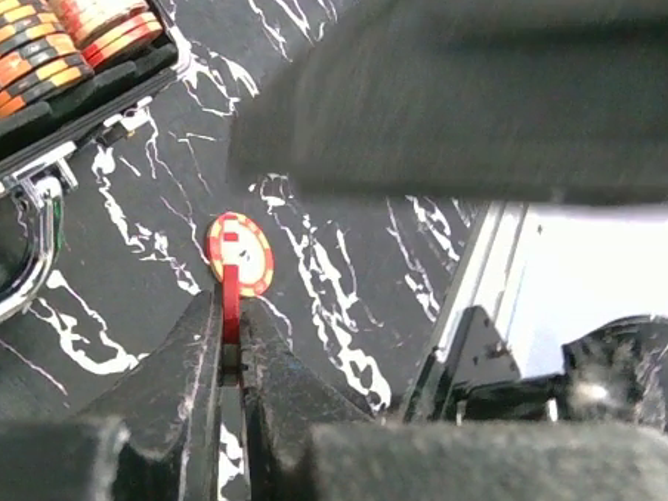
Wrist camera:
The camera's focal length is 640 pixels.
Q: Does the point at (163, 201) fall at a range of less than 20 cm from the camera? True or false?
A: False
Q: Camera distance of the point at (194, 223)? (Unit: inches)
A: That's 10.8 in.
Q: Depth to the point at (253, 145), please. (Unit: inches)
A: I'd estimate 3.9 in.
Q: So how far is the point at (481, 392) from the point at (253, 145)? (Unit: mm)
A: ~325 mm
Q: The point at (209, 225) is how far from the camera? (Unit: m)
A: I'd estimate 0.281 m.
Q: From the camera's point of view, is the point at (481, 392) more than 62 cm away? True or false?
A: False
